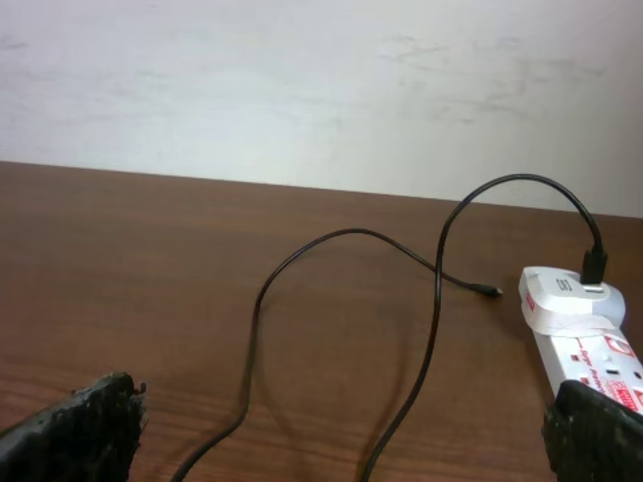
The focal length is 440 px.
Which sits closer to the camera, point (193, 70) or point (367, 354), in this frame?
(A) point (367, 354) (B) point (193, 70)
(A) point (367, 354)
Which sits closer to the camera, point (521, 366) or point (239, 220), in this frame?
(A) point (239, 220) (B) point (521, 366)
(B) point (521, 366)
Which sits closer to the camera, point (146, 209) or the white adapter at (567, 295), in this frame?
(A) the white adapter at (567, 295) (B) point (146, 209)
(A) the white adapter at (567, 295)
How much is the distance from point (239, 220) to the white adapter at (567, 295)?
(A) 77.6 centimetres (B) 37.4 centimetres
(B) 37.4 centimetres
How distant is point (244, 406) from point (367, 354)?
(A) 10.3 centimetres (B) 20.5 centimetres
(A) 10.3 centimetres
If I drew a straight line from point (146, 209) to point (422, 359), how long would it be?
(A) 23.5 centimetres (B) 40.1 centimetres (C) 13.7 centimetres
(B) 40.1 centimetres
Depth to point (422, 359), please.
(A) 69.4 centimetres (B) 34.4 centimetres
(B) 34.4 centimetres
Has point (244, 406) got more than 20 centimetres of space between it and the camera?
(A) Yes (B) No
(A) Yes
